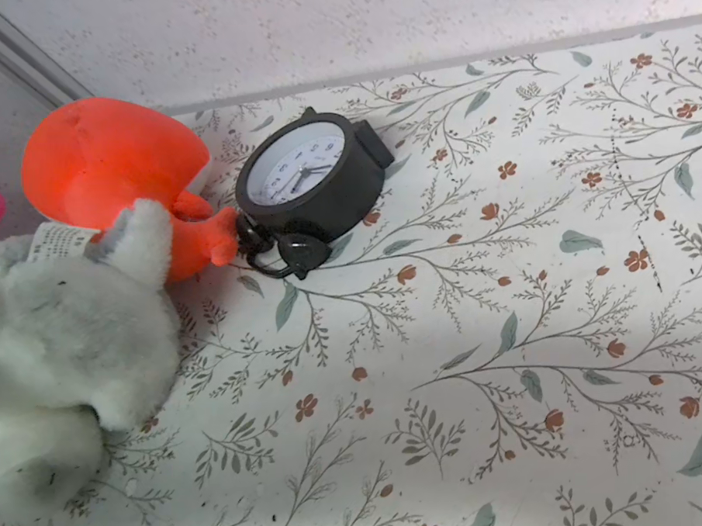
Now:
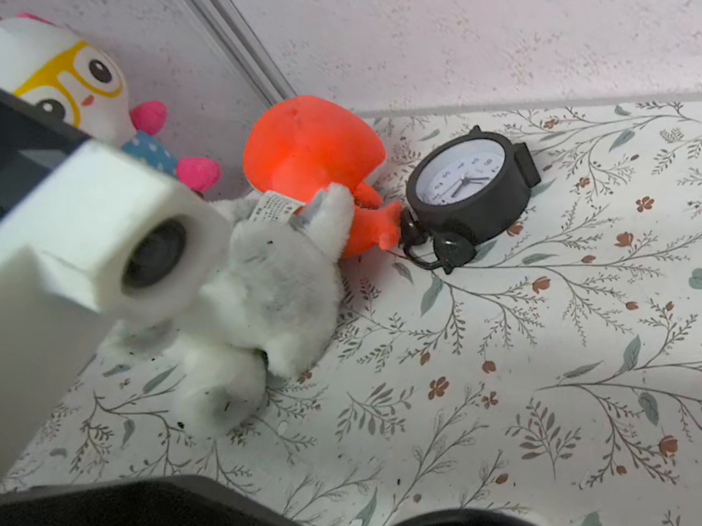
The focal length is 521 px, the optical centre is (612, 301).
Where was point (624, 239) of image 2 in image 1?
[489, 211]
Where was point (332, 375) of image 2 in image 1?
[182, 417]
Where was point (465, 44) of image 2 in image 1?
[285, 14]
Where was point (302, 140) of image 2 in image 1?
[93, 152]
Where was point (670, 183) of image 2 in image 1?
[531, 143]
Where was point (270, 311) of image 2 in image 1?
[83, 361]
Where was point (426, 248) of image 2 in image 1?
[273, 255]
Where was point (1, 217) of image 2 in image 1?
out of view
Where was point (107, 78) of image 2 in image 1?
out of view
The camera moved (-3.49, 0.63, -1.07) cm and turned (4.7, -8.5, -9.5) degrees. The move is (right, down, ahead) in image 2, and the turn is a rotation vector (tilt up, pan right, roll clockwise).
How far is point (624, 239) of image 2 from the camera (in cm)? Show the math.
In image 1: (489, 211)
Lens distortion: small
Corrected for the turn = (489, 211) rotated by (-4.7, 8.5, 9.5) degrees = (581, 244)
Parallax in x = 581 - 624 = -43 px
Pixels from centre = 581 - 612 = -31 px
Depth = (focal length * move right - pixels from centre * move ahead) / parallax = (521 * (-3.49) - (-31) * (-1.07)) / (-43) = (-1818.29 - 33.17) / (-43) = -1851.46 / (-43) = 43.1 cm
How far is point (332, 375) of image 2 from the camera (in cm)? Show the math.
In image 1: (182, 417)
Lens distortion: small
Corrected for the turn = (182, 417) rotated by (-4.7, 8.5, 9.5) degrees = (278, 387)
Parallax in x = 278 - 332 = -54 px
Pixels from centre = 278 - 612 = -334 px
Depth = (focal length * move right - pixels from centre * move ahead) / parallax = (521 * (-3.49) - (-334) * (-1.07)) / (-54) = (-1818.29 - 357.38) / (-54) = -2175.67 / (-54) = 40.3 cm
